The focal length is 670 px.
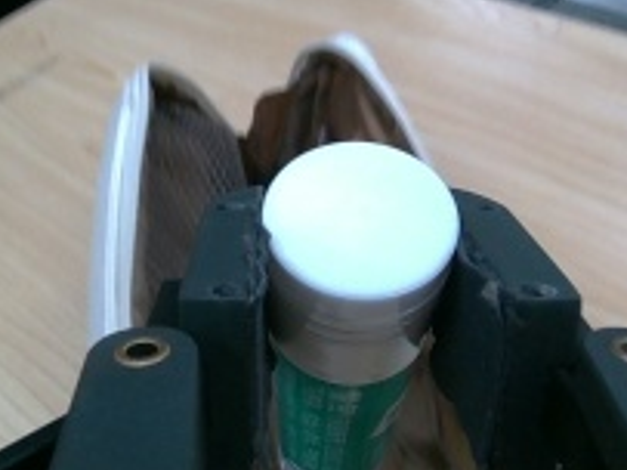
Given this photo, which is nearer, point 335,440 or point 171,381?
point 171,381

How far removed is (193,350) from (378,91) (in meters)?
0.16

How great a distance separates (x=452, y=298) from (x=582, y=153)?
0.28 meters

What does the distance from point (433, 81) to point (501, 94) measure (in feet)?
0.13

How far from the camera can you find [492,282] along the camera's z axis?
3.11 inches

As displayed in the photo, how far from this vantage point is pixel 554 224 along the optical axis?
310 millimetres

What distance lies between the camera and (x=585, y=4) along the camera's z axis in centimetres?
156.2

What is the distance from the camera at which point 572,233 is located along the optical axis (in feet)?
1.00

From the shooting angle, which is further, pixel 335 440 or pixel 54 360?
pixel 54 360

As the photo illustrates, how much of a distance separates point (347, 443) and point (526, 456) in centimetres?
4.8

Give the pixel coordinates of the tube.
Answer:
(356, 230)

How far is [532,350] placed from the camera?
7.6 centimetres

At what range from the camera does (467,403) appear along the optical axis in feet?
0.28

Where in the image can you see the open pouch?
(159, 165)

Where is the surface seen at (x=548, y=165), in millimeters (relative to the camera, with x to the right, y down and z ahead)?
(116, -35, 335)

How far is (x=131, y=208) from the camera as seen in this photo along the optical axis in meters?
0.18

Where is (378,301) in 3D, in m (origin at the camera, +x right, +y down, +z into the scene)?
(0.008, 0.008, 0.084)

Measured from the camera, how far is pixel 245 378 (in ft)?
0.25

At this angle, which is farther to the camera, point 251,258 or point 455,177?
point 455,177
